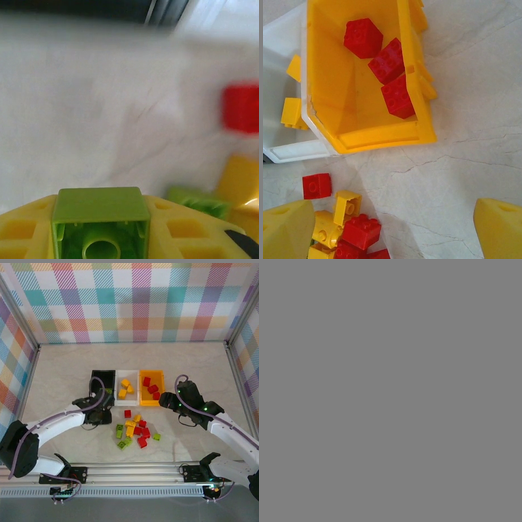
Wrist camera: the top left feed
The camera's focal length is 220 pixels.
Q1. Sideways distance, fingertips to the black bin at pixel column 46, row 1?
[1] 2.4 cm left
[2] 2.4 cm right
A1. 1

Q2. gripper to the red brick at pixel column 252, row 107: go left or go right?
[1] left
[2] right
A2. 2

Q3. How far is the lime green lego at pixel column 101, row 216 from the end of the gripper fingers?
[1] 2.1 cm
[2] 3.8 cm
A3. 1

